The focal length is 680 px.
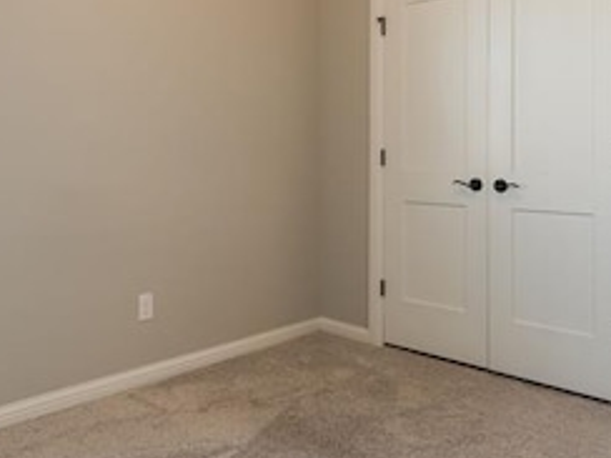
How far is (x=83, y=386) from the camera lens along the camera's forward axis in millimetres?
3006

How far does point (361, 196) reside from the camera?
4.02 m

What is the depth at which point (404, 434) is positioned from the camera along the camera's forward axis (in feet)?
9.30

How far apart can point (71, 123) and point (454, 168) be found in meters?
1.94

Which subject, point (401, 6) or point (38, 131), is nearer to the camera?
point (38, 131)

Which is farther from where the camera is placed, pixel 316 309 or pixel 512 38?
pixel 316 309

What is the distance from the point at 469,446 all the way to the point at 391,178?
1572mm

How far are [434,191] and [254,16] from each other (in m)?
1.36

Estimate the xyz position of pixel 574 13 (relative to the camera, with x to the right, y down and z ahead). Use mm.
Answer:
(1201, -987, 3093)

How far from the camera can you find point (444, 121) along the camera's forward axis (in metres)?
3.61

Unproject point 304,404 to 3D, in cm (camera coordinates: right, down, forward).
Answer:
(-2, 74, 309)

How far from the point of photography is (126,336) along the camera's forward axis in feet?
10.4

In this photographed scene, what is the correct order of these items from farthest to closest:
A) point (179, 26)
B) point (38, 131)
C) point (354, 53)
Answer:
point (354, 53), point (179, 26), point (38, 131)

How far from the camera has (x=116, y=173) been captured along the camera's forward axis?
9.98 ft

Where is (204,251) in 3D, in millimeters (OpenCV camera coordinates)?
(-534, 99, 3510)

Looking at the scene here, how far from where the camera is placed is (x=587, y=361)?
10.7 feet

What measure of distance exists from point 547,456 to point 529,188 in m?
1.23

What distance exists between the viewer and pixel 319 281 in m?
4.25

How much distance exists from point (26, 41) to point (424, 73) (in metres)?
2.05

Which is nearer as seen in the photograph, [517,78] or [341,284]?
[517,78]

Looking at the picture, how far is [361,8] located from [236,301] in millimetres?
1802

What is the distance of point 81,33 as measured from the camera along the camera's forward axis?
9.23ft

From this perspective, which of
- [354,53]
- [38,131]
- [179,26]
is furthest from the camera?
[354,53]
